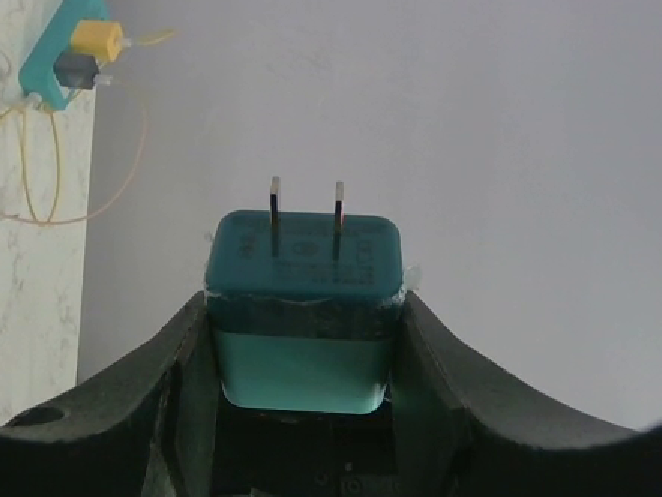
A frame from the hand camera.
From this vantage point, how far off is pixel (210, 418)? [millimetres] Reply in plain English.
From where the picture was taken, pixel (210, 418) is about 123 millimetres away.
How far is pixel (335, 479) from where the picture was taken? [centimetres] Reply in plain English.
Pixel (335, 479) appears at a camera distance of 21.4 centimetres.
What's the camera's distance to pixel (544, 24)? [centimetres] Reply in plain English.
The camera sees pixel (544, 24) at a depth of 77.5 centimetres.
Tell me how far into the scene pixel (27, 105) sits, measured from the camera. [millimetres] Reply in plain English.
Along the camera's viewing axis, pixel (27, 105) is 578 millimetres out.
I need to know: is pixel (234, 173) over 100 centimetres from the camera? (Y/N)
N.
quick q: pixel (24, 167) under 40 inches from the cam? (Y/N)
Y.
